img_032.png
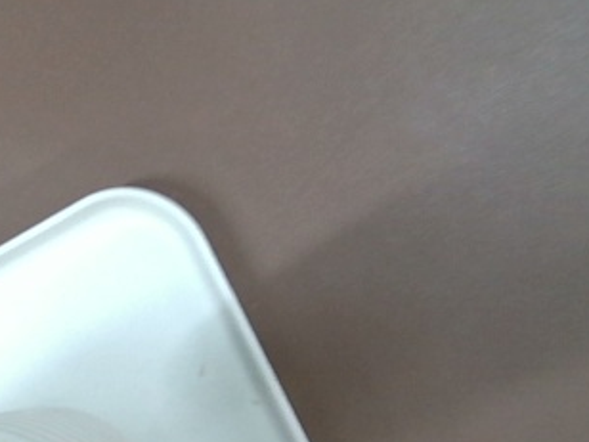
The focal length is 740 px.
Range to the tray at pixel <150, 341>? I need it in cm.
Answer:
26.8 centimeters
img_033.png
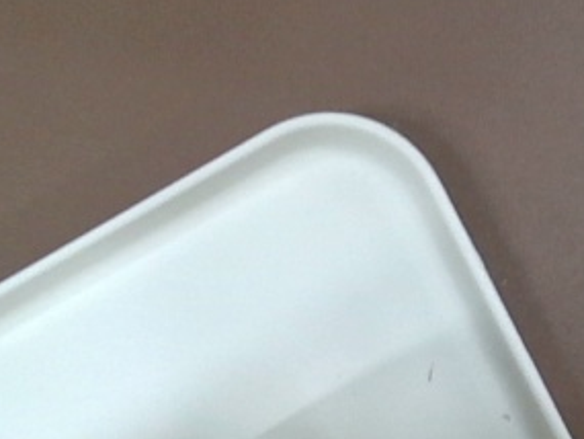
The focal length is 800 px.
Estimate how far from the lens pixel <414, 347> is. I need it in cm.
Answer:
20.4 centimeters
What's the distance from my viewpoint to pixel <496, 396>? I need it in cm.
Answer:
19.6 centimeters
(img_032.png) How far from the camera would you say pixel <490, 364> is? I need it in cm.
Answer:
26.4 centimeters
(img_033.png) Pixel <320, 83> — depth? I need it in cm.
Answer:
22.7 centimeters
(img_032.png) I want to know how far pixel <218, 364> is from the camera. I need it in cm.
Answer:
26.7 centimeters
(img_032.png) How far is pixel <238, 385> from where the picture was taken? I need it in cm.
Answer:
26.6 centimeters
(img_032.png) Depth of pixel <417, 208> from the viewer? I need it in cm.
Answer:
26.7 centimeters
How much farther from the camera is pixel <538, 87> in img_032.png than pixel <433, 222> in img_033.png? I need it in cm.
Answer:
5.9 centimeters
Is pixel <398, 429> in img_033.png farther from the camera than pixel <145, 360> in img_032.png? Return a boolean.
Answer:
false
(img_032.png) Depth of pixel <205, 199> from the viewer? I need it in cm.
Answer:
27.2 centimeters
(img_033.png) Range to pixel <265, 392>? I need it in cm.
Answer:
21.5 centimeters
